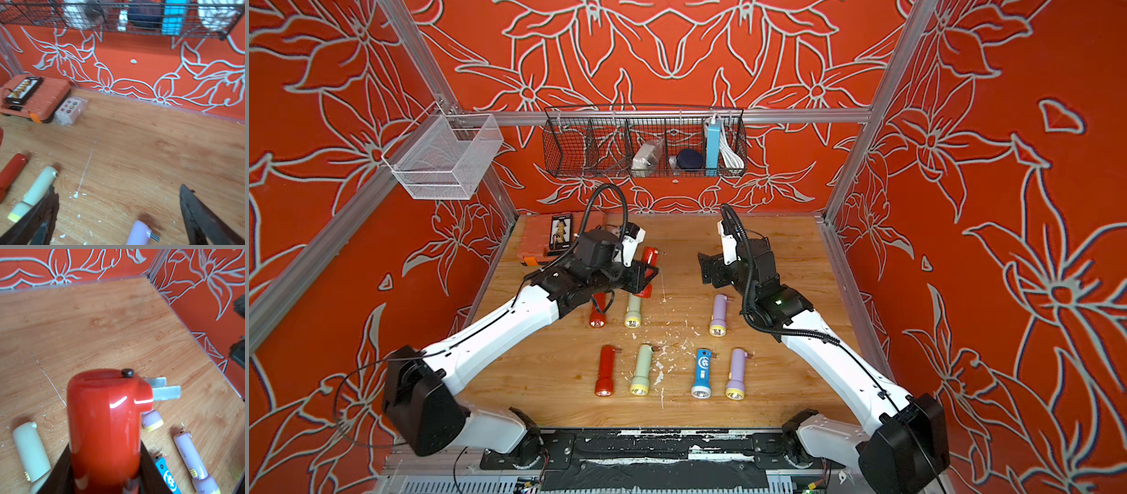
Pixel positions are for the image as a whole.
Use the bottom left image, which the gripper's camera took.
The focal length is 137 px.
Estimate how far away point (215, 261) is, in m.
0.503
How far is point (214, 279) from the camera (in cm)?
52.2
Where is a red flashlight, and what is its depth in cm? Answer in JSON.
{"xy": [104, 418], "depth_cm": 5.8}
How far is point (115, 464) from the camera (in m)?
0.061
